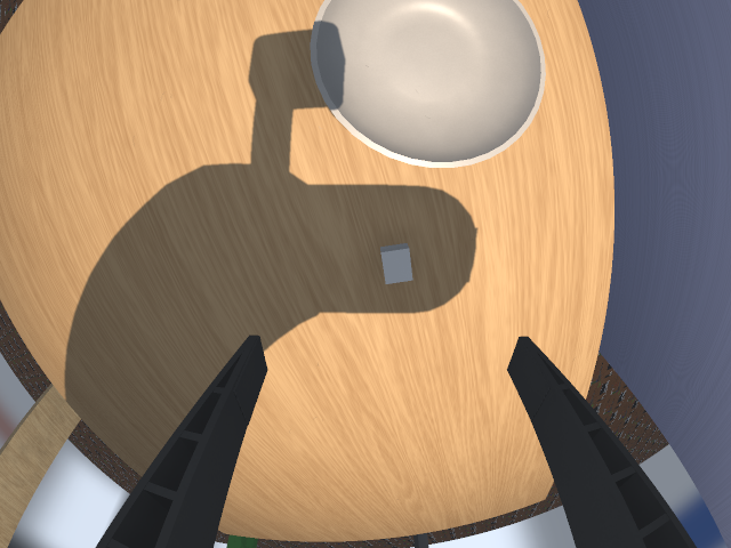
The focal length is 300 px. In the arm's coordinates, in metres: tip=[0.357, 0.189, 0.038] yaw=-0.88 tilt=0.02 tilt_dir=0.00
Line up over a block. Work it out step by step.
Block: pixel (396, 263)
Where the gripper would land: (379, 256)
Offset right in the picture ≈ 0.010 m
Offset up in the picture ≈ 0.001 m
Picture right, in the arm's axes = (cos(yaw), sin(yaw)) = (cos(-0.88), sin(-0.88)) = (0.637, -0.771)
Picture up, in the arm's axes = (-sin(yaw), cos(yaw)) = (0.771, 0.637)
Move = offset right · picture right + offset up · picture up = 0.010 · (0.637, -0.771) + 0.001 · (0.771, 0.637) = (0.007, -0.007) m
Goal = tip + move = (0.357, 0.189) + (0.007, -0.007) = (0.364, 0.182) m
Length of the move = √(0.007² + (-0.007)²) = 0.010 m
Lined up to begin with (within 0.02 m)? 0.010 < 0.02, so yes
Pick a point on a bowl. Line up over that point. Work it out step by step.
Bowl: pixel (430, 75)
Where the gripper would land: (379, 256)
Offset right in the picture ≈ 0.024 m
Offset up in the picture ≈ 0.111 m
Picture right, in the arm's axes = (cos(yaw), sin(yaw)) = (cos(-0.88), sin(-0.88)) = (0.637, -0.771)
Picture up, in the arm's axes = (-sin(yaw), cos(yaw)) = (0.771, 0.637)
Move = offset right · picture right + offset up · picture up = 0.024 · (0.637, -0.771) + 0.111 · (0.771, 0.637) = (0.101, 0.052) m
Goal = tip + move = (0.357, 0.189) + (0.101, 0.052) = (0.458, 0.241) m
Length of the move = √(0.101² + 0.052²) = 0.114 m
Lined up to begin with (within 0.02 m)? 0.114 ≥ 0.02, so no
